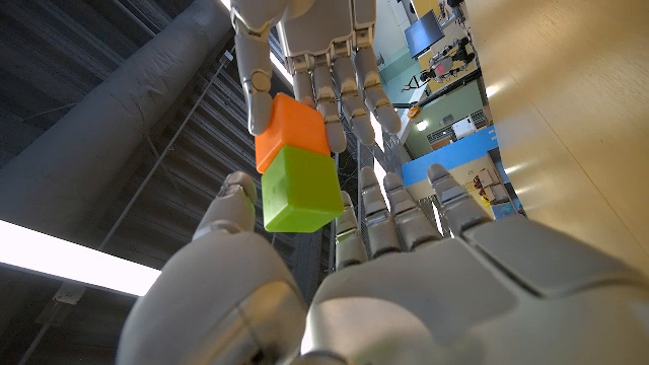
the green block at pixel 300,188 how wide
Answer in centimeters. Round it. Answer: Probably around 6 centimeters.
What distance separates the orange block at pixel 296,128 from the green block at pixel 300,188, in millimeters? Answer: That's roughly 44 millimeters.
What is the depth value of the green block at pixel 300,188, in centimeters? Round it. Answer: About 15 centimeters.
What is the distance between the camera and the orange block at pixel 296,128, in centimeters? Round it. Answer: I'd estimate 17 centimeters.
